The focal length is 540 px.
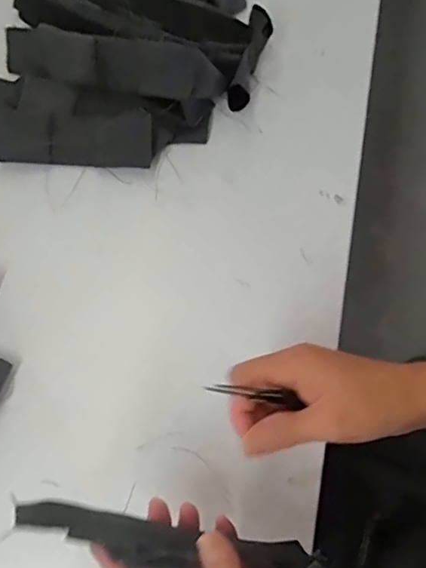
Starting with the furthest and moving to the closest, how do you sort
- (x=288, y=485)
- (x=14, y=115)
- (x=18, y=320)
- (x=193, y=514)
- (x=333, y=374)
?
(x=14, y=115)
(x=18, y=320)
(x=288, y=485)
(x=193, y=514)
(x=333, y=374)

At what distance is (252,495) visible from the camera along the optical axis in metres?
0.42

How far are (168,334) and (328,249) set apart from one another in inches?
6.31

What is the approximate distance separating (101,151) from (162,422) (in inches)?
10.14

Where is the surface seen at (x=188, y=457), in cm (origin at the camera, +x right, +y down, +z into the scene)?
(-2.0, 13.7, 42.8)

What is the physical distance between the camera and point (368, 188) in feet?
4.54

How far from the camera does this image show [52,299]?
1.556 ft

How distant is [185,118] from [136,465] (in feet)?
1.03

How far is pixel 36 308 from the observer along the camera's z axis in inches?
18.56

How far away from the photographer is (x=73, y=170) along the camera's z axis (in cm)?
51.4

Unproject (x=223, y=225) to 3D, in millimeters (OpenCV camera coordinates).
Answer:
(10, -54, 502)

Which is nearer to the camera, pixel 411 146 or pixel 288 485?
pixel 288 485

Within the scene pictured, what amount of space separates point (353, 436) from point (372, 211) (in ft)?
3.76

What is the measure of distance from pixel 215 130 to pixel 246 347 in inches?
8.77

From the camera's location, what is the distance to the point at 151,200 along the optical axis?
0.51 metres

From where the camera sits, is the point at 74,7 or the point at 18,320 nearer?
the point at 18,320

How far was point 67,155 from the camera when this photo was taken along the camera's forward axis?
0.52 m

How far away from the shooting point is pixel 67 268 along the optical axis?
48.4 cm

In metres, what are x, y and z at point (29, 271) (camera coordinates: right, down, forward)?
(-0.162, -0.011, 0.483)

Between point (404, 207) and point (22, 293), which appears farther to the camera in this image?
point (404, 207)

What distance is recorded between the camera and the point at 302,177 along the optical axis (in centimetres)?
52.5

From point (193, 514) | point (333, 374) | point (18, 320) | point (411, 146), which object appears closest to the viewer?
point (333, 374)

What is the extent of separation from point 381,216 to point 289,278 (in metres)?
0.98
